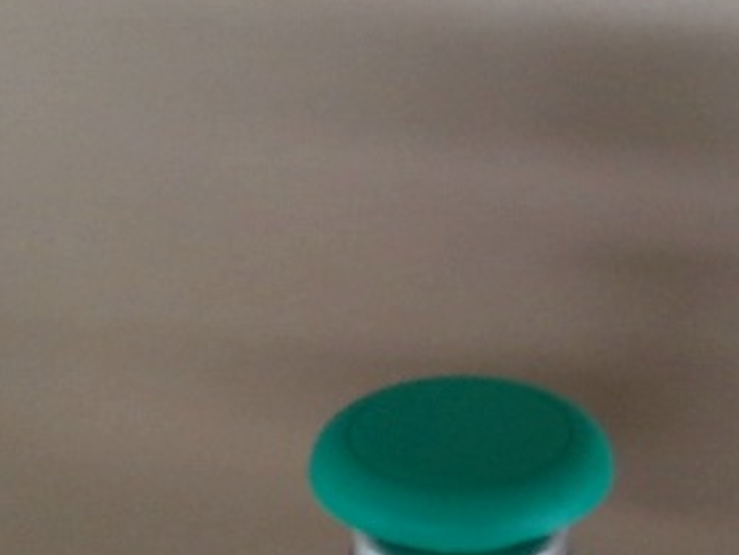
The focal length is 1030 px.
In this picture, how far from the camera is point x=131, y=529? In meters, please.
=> Maybe 0.385 m.
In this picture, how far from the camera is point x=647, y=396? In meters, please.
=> Maybe 0.314 m.
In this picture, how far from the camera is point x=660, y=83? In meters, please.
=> Maybe 0.288 m.
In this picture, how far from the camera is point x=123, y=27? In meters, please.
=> Maybe 0.331 m.
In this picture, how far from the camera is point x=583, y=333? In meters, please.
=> Maybe 0.314 m.
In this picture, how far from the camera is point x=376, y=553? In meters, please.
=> Maybe 0.135 m.
